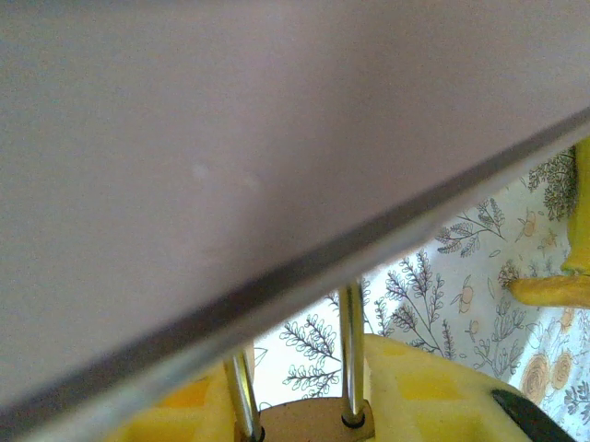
Seen from the camera, of the spot at pixel (542, 252) and the spot at pixel (477, 391) the further one is the spot at pixel (542, 252).
The camera's distance to the spot at pixel (371, 344) comes out to 82 mm.
The depth of the padlock at (309, 426) is 78 mm.
The depth of the spot at pixel (267, 338) is 117 mm.
From the camera's viewpoint, the farther of the spot at pixel (443, 356) and the spot at pixel (350, 361) is the spot at pixel (443, 356).
